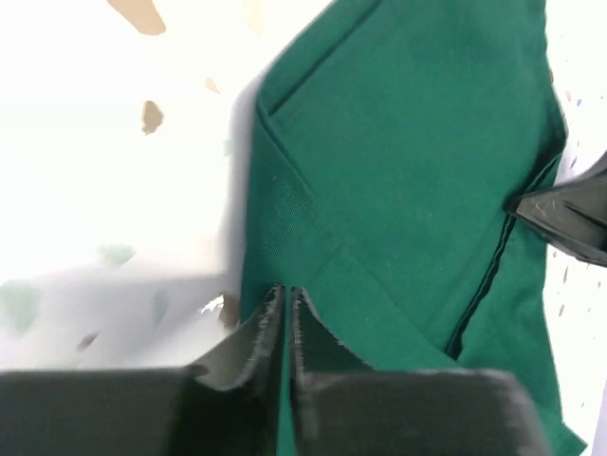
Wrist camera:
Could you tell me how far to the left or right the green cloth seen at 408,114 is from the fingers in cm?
right by 6.0 centimeters
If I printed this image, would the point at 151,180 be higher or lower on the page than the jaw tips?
higher
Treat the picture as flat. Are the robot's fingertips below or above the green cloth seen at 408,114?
below
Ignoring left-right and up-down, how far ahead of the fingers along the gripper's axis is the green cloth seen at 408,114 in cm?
9.1 centimeters
